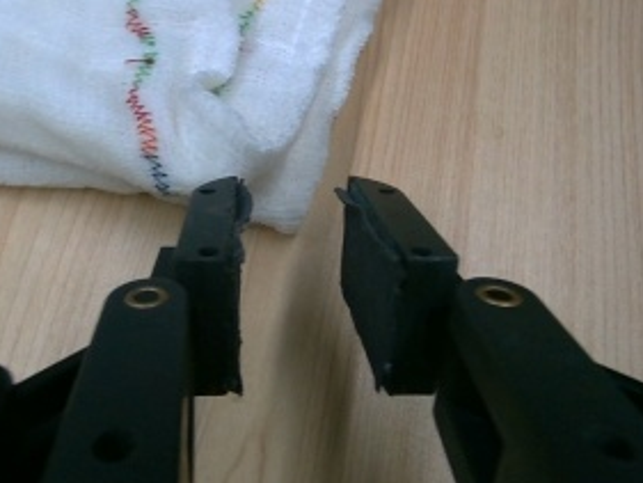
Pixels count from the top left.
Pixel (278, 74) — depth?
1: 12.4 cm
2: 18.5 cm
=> 1
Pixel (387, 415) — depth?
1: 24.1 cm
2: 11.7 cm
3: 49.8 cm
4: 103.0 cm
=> 2
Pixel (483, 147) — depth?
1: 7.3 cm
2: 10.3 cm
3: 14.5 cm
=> 3
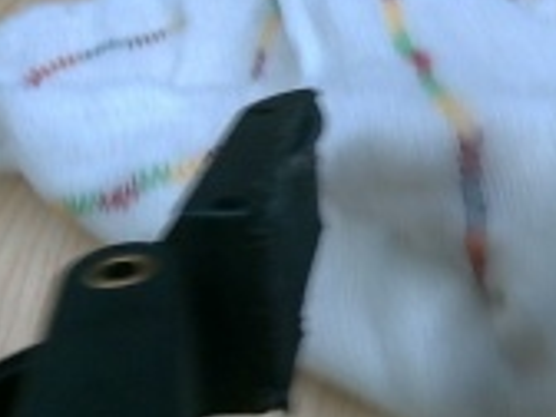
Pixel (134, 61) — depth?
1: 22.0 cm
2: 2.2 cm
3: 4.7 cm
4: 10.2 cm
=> 1
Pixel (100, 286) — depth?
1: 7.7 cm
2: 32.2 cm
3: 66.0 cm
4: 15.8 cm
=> 1
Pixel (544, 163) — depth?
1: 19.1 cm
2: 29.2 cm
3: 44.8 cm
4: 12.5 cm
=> 4
